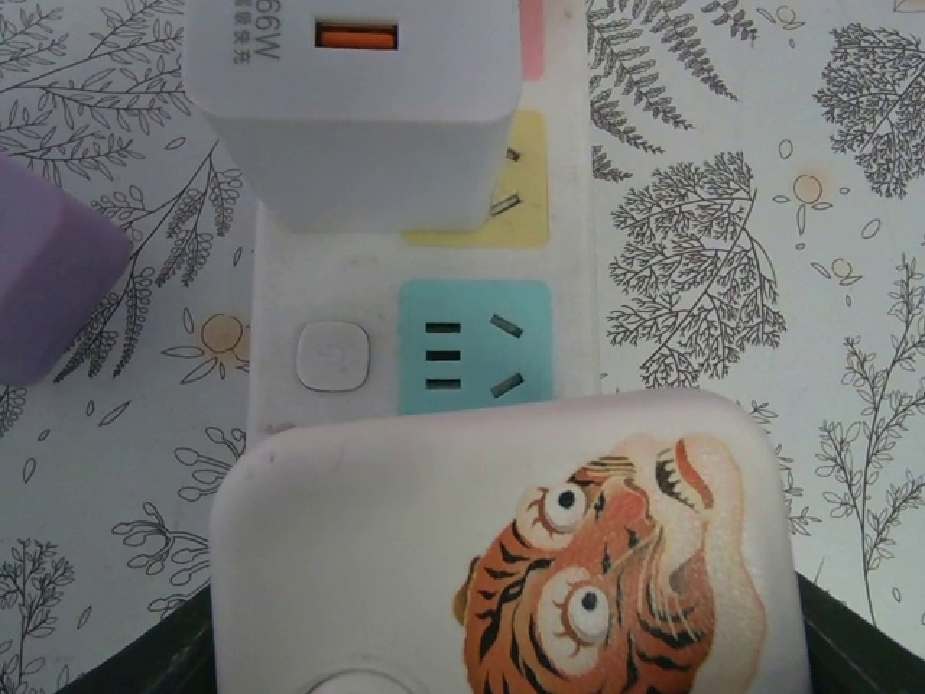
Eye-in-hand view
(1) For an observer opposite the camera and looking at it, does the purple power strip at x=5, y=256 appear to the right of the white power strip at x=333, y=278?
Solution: Yes.
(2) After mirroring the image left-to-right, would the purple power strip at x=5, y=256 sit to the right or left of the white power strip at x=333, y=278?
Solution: Right.
